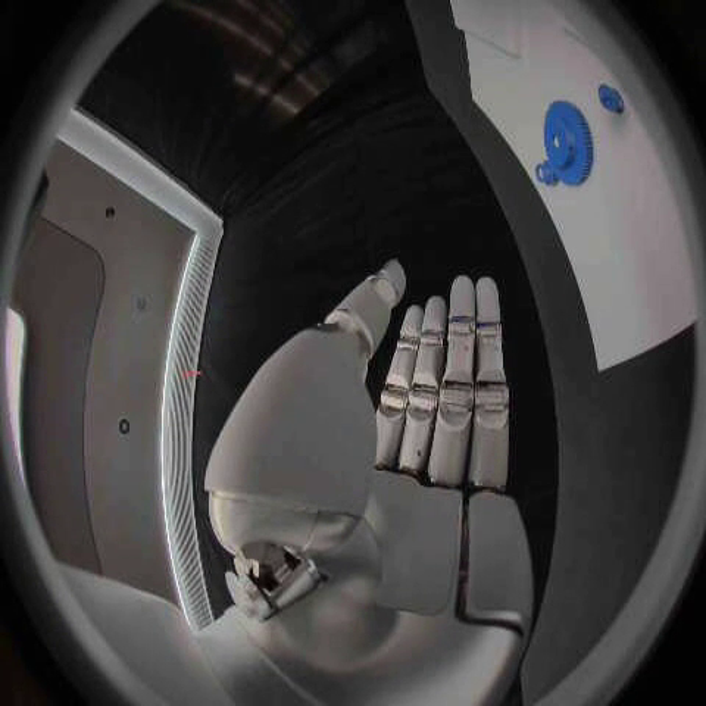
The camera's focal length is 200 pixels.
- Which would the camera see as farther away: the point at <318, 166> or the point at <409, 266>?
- The point at <318, 166>
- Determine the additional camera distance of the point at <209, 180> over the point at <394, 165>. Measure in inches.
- 14.6 inches
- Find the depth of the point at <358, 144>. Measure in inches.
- 34.0 inches
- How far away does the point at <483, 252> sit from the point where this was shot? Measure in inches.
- 21.2 inches
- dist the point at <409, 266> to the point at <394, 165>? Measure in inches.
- 17.7 inches
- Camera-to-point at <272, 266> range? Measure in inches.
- 38.9 inches
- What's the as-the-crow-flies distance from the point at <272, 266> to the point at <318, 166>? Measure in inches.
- 21.9 inches
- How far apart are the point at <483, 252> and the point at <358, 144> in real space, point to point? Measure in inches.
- 32.4 inches
